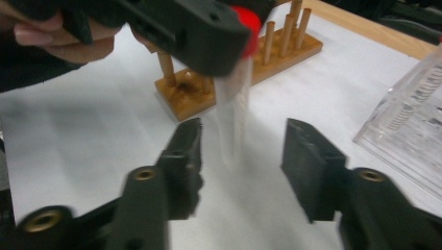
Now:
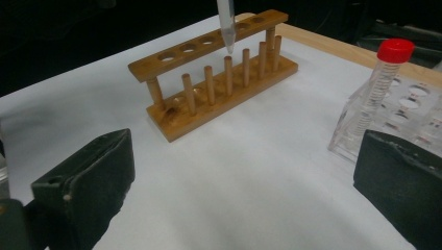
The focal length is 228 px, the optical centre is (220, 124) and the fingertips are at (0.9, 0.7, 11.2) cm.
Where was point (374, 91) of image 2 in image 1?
[426, 82]
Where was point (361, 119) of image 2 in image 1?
[400, 112]
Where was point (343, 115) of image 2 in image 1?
[379, 105]
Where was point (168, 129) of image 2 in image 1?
[178, 107]
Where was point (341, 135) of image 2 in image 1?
[371, 127]
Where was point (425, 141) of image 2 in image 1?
out of view
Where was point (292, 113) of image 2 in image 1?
[314, 97]
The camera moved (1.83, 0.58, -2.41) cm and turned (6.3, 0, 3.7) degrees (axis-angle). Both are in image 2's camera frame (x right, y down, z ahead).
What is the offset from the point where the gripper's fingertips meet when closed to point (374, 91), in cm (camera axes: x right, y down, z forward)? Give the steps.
Same point in image 1: (426, 82)
Lens distortion: small
With the camera's turn undone = (426, 82) rotated by (-6.3, 0, -3.7) degrees = (420, 95)
Parallax in x = 420 - 374 = 46 px
Pixels from centre = 420 - 220 = 200 px
Depth = (focal length * move right - pixels from centre * move ahead) / parallax = (228 * 1.83 - 200 * (-2.41)) / 46 = (417.24 - (-482)) / 46 = 899.24 / 46 = 19.5 cm
Right of the camera ≈ 13.3 cm
Down from the camera ≈ -2.9 cm
Offset = (right, down, depth) - fingertips = (13.3, -2.9, 19.5) - (0.9, 0.7, 11.2) = (12.4, -3.6, 8.3) cm
Between the fingers? no
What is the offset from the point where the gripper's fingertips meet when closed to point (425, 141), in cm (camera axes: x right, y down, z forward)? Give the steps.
Same point in image 1: out of view, so can't triangulate
Estimated depth ≈ 17.8 cm
Right of the camera ≈ 16.2 cm
Down from the camera ≈ 1.3 cm
Offset = (right, down, depth) - fingertips = (16.2, 1.3, 17.8) - (0.9, 0.7, 11.2) = (15.3, 0.6, 6.6) cm
Between the fingers? no
